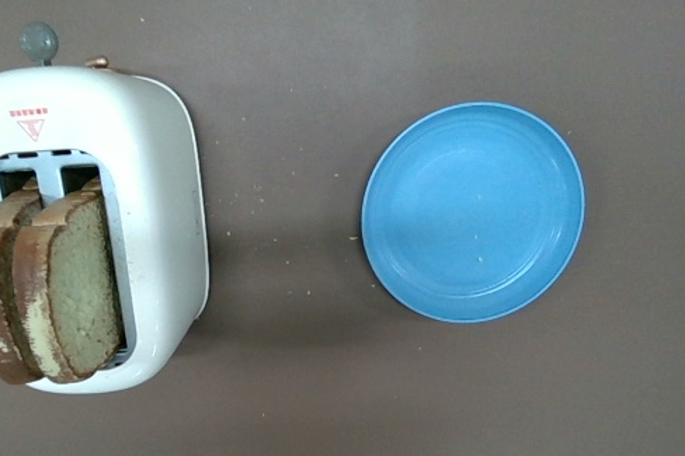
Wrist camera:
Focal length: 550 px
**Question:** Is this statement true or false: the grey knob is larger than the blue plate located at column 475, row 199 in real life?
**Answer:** false

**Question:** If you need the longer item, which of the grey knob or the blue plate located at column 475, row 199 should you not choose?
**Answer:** the grey knob

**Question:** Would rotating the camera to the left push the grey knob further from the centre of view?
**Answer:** no

